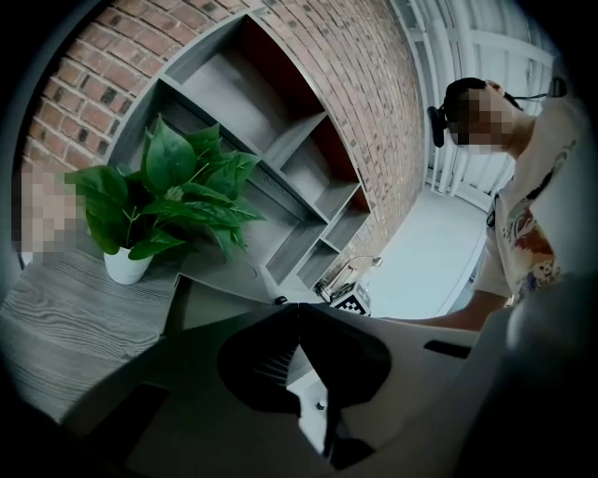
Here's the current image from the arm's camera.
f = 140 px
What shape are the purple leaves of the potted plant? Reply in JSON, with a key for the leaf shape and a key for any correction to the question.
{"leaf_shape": "broad with pointed tips", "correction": "the leaves are green, not purple"}
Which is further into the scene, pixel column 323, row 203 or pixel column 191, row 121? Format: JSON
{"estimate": "pixel column 323, row 203"}
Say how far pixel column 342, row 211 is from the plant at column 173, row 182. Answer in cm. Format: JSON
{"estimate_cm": 77.4}
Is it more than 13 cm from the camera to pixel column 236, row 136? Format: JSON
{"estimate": true}
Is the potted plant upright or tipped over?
The potted plant is upright.
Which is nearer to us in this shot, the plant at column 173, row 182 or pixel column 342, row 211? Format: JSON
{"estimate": "plant at column 173, row 182"}
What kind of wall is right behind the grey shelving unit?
A brick wall
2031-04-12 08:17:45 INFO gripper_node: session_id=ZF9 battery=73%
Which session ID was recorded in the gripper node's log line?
The recorded session ID was ZF9.
